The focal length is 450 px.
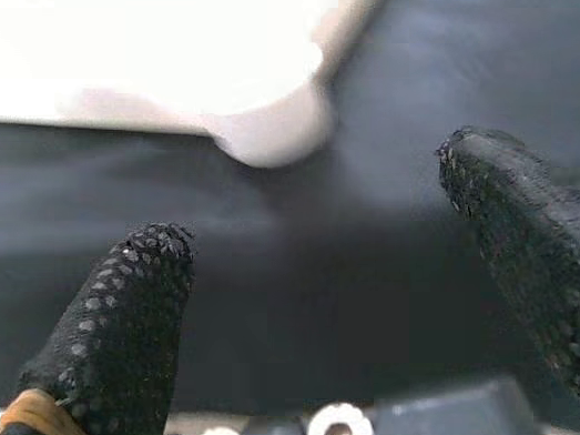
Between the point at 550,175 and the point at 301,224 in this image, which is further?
the point at 301,224

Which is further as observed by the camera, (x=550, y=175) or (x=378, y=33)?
(x=378, y=33)

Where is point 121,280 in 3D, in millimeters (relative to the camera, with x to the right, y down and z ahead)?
(-29, 11, 76)

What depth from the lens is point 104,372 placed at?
0.214 ft

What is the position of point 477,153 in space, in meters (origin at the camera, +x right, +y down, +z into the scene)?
(0.037, -0.013, 0.089)

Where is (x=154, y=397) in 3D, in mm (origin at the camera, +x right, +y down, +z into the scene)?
(-23, 30, 75)

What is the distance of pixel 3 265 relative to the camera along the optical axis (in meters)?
0.206

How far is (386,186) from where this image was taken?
18.3cm

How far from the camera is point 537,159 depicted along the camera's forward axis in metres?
0.083

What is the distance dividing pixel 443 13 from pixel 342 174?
0.128 metres

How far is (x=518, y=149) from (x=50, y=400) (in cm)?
8.9

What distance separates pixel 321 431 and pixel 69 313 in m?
0.045

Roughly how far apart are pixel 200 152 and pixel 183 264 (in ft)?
0.432

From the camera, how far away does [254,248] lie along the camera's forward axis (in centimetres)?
18.7

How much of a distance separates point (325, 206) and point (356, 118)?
4.7 centimetres

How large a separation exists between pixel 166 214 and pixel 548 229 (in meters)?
0.165

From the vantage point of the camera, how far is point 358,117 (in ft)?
0.671

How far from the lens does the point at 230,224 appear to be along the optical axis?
0.193 m

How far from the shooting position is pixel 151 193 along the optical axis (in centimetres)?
21.1

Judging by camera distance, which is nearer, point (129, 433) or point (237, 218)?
point (129, 433)

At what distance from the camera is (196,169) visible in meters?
0.214
